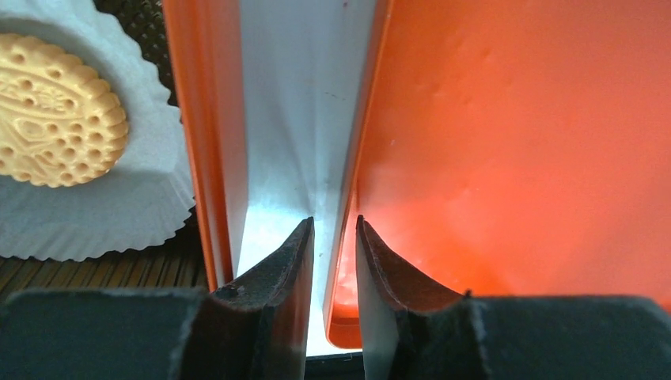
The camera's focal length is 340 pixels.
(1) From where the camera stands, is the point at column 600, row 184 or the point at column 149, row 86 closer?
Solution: Looks like the point at column 149, row 86.
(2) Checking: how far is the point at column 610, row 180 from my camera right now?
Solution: 16.5 cm or so.
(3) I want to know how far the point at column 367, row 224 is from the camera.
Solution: I'd say 13.9 cm.
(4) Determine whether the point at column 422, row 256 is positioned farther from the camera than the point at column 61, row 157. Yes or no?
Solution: Yes.
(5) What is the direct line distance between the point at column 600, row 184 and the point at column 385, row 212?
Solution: About 10.8 cm apart.
